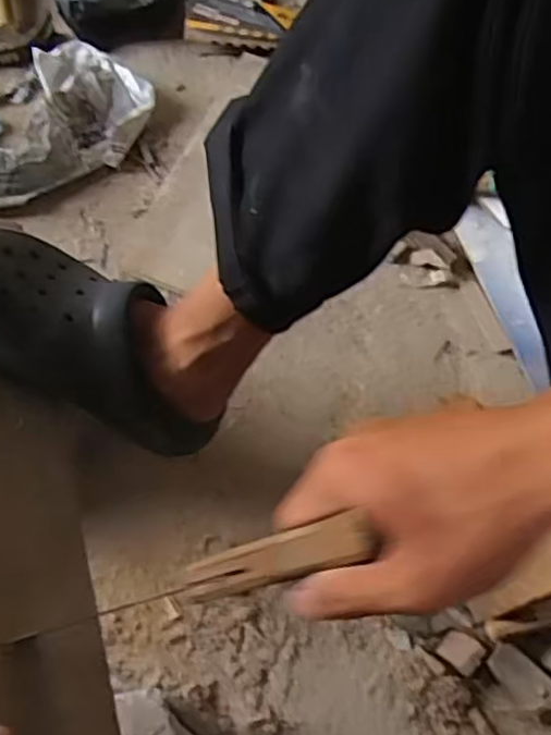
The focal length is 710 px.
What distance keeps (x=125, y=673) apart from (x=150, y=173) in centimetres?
55.5

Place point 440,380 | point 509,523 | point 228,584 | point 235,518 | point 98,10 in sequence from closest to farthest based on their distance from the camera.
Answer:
point 509,523, point 228,584, point 235,518, point 440,380, point 98,10

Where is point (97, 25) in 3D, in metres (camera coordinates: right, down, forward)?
(-0.233, -0.448, 0.901)

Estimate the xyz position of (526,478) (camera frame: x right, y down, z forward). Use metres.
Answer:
(0.088, 0.039, 0.262)

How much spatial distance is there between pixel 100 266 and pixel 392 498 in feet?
2.00

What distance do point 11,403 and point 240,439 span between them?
25.3 centimetres

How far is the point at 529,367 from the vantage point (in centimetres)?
77.6

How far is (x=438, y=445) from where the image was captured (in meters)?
0.28

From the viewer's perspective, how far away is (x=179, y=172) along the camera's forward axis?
2.789ft

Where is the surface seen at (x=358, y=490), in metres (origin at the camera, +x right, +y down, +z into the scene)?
(0.031, 0.047, 0.278)

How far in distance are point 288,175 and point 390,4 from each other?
106 millimetres

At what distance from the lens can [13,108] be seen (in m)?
0.88

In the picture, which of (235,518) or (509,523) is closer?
(509,523)

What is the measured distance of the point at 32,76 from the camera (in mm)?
896

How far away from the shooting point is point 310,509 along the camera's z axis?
11.67 inches

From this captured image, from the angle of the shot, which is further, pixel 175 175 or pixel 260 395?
pixel 175 175

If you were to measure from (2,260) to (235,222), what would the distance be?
186 mm

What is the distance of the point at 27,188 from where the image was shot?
0.81 m

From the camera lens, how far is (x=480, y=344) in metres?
0.80

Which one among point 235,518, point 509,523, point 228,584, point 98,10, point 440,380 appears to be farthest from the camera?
point 98,10

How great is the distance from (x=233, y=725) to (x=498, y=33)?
567mm

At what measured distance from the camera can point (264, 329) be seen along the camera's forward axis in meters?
0.52

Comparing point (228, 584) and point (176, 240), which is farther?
point (176, 240)
